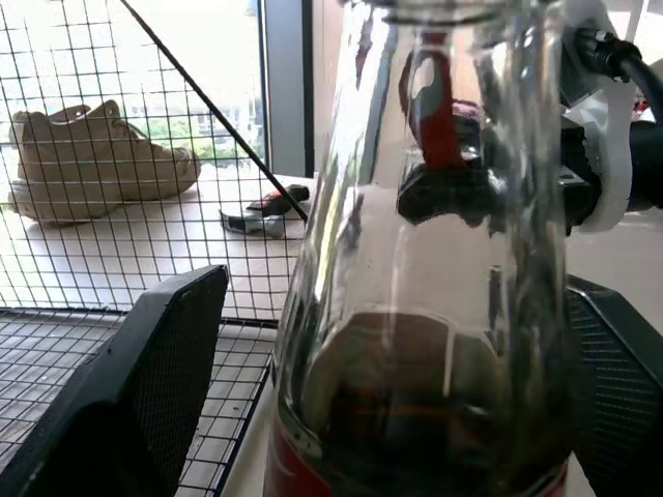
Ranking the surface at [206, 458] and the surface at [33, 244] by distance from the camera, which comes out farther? The surface at [33, 244].
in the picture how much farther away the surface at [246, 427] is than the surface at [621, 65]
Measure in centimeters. Roughly 4.8 centimeters.
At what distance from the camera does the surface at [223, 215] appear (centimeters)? Roughly 45.5 centimeters.
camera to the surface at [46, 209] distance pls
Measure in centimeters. Roughly 43.4 centimeters.
